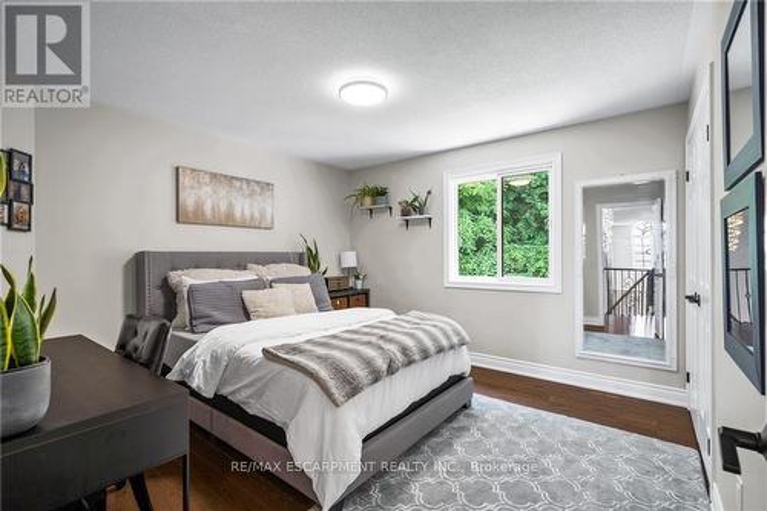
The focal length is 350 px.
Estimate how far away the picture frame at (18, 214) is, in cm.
238.1
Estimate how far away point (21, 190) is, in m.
2.38
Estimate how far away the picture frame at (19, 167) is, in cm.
239.5
